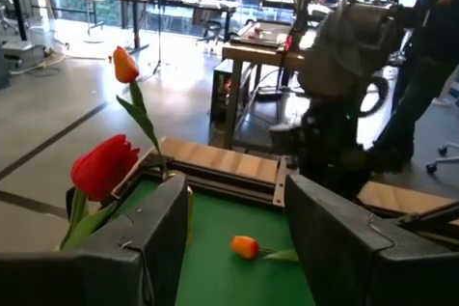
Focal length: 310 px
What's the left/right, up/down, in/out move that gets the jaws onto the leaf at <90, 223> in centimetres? 9 left, 7 down, 8 forward
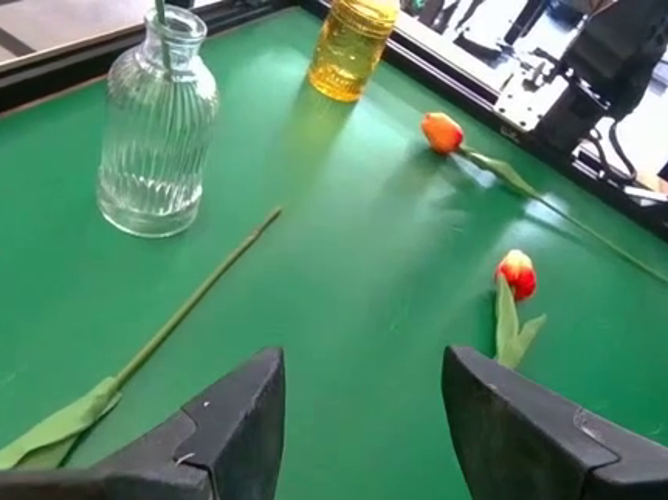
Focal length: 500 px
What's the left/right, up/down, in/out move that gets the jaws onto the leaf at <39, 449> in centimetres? 14 left, 9 down, 9 forward
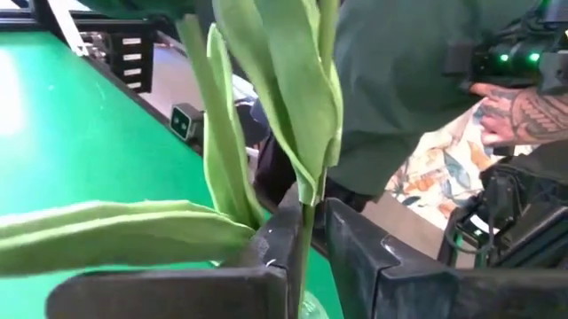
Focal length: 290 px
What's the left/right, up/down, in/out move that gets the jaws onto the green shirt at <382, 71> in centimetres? 15 right, 4 up, 40 forward
